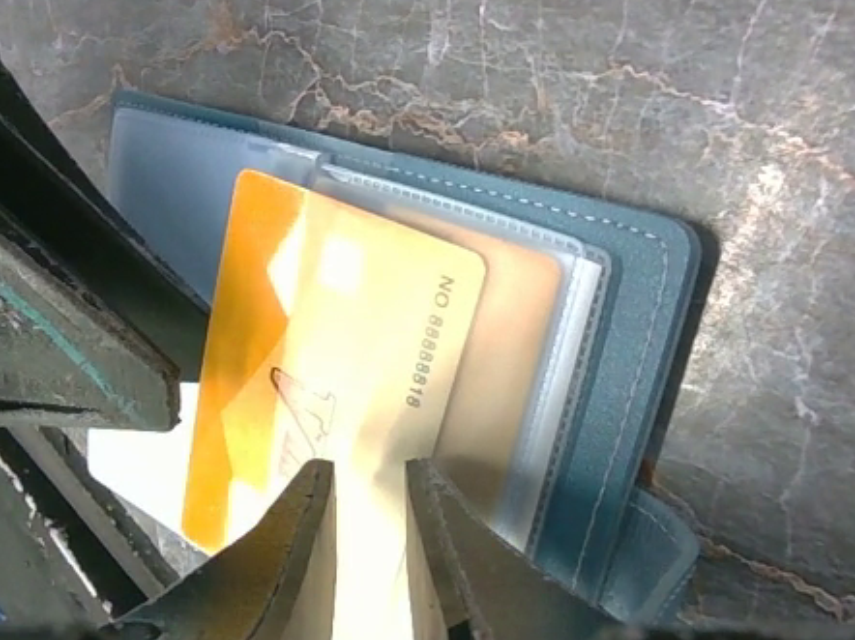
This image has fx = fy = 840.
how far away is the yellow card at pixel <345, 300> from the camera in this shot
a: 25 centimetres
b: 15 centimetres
b: 15 centimetres

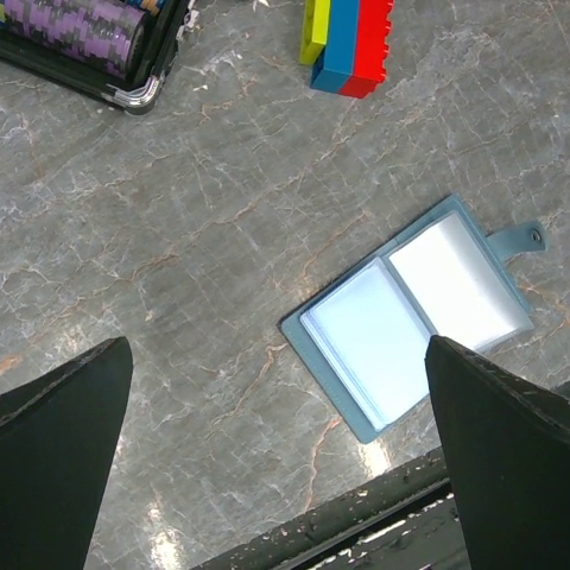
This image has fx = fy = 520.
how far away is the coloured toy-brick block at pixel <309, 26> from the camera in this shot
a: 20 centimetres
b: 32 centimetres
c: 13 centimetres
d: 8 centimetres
b: 32 centimetres

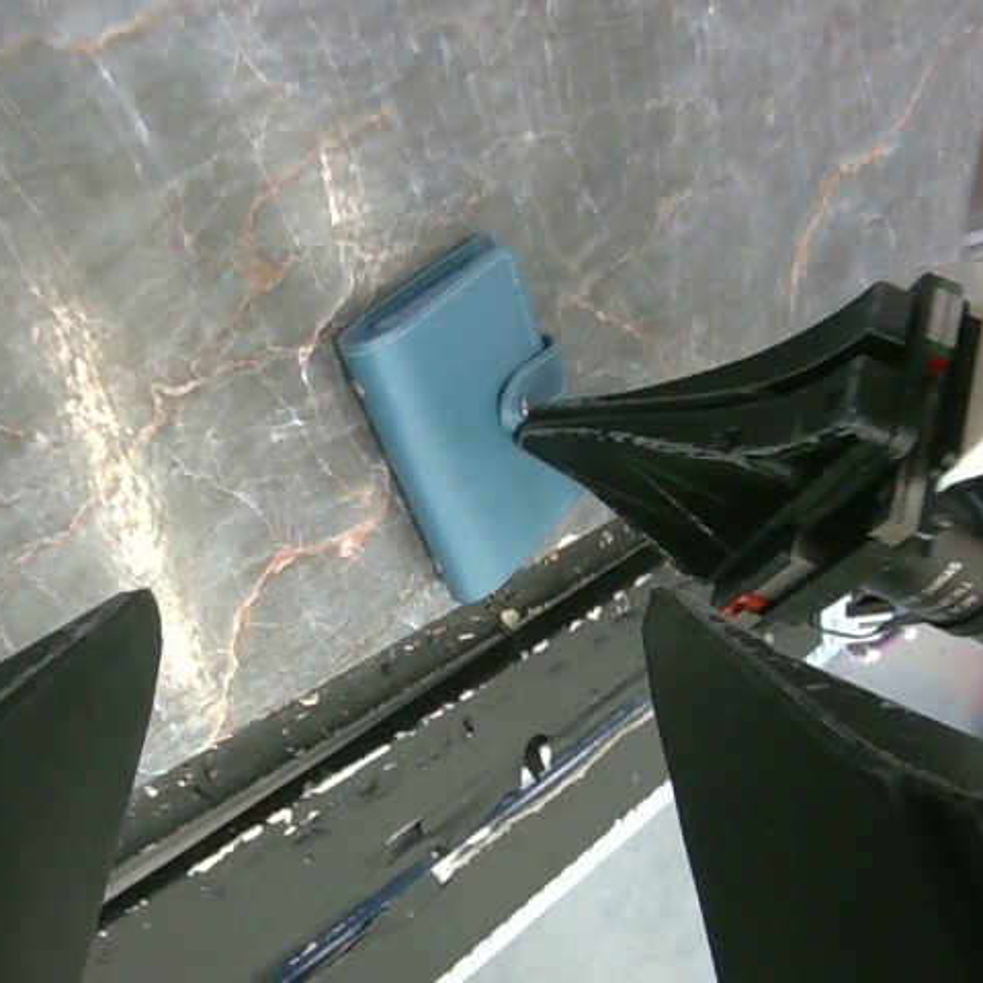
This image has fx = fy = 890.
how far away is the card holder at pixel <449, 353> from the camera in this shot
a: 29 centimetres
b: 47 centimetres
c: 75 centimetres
a: 29 centimetres

